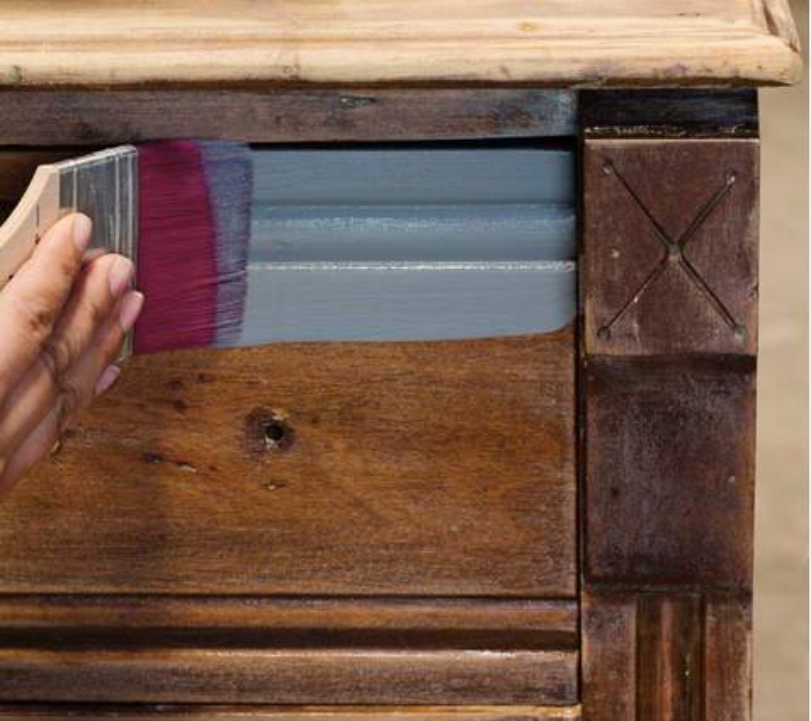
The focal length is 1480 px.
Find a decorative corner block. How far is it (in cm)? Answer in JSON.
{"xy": [670, 247], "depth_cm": 54.0}
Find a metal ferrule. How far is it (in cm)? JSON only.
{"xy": [106, 204], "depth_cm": 53.2}
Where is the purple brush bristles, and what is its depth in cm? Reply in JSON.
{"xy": [192, 244], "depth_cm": 55.7}
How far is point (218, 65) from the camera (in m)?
0.524
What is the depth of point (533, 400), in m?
0.573
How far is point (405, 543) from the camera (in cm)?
58.5
